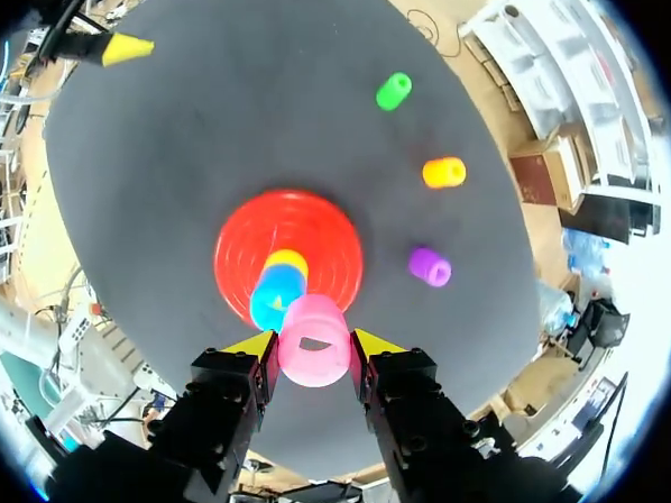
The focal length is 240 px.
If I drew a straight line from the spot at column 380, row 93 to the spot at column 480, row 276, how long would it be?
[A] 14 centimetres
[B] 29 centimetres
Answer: B
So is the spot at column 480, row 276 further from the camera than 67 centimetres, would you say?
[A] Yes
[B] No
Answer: B
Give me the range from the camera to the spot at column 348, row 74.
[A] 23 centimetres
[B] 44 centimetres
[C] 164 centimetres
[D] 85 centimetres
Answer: A
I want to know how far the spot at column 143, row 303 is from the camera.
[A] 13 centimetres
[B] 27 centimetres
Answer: B
